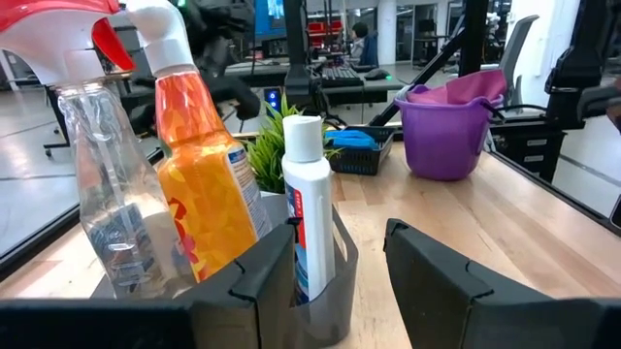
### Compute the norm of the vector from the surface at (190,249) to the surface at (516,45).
Around 2585 mm

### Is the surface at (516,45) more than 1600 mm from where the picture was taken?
Yes

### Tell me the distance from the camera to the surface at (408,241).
Around 86 mm

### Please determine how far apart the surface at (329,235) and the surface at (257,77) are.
Around 1077 mm

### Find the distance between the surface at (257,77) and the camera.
Around 1187 mm

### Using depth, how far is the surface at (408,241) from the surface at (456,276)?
Around 21 mm

